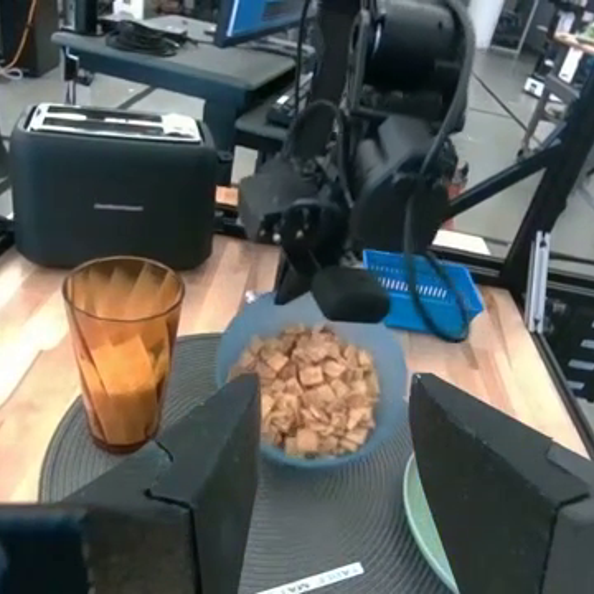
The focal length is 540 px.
How far should the fingers shift up or down, in the wrist frame, to be in line with the pale-green plate near [428, 551]? [inches] Roughly is fine. Tell me briefly. A correction of 10 in down.
I need to line up with the amber tumbler near [124, 291]. How far sideways? [inches] Roughly is fine. Tell me briefly. Roughly 6 in to the left.
Still short of the amber tumbler near [124, 291] after the jaws advance 7.2 in straight ahead? Yes.
In this wrist-cam shot, is the pale-green plate near [428, 551] on the left or the right side of the fingers? Tell me briefly. Right for the pale-green plate near [428, 551].
From the fingertips, how far forward (along the gripper axis) is the pale-green plate near [428, 551]? [inches] Roughly is fine. Tell me briefly. About 9 in along the axis.
